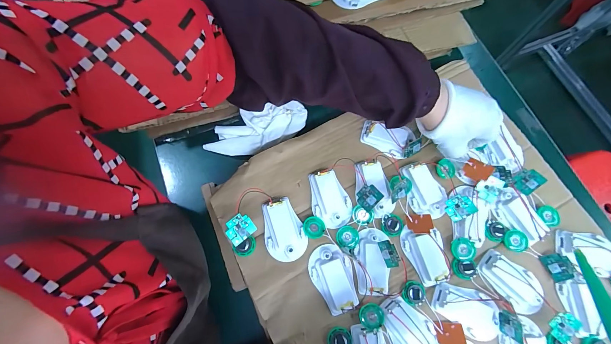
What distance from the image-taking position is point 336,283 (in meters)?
0.318

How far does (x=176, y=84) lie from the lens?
20.4 centimetres

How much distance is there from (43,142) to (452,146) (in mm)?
381

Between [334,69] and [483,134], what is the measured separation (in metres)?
0.199

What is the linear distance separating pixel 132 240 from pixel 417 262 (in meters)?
0.316

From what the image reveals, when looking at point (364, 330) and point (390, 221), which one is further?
point (390, 221)

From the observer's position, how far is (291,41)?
0.765 feet

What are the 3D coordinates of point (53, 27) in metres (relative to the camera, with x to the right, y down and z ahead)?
(-0.146, -0.084, 0.154)

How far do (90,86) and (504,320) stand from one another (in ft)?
1.497

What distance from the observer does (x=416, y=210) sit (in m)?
0.360

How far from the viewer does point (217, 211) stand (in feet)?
1.146

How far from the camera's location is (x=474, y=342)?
316mm

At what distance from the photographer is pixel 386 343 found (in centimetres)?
31.4

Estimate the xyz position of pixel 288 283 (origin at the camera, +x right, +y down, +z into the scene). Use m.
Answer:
(-0.021, 0.140, 0.336)

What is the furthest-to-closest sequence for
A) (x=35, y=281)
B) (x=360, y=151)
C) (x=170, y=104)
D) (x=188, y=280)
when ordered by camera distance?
(x=360, y=151) → (x=188, y=280) → (x=170, y=104) → (x=35, y=281)

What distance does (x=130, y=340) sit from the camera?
0.627ft

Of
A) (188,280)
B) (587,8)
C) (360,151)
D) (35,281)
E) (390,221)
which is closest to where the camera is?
(35,281)

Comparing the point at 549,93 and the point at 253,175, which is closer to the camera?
the point at 253,175

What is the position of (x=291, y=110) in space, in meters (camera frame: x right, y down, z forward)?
(-0.021, -0.095, 0.408)

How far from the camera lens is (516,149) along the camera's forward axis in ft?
1.229

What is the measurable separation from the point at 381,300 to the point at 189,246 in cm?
23.8

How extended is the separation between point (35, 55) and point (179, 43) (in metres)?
0.081
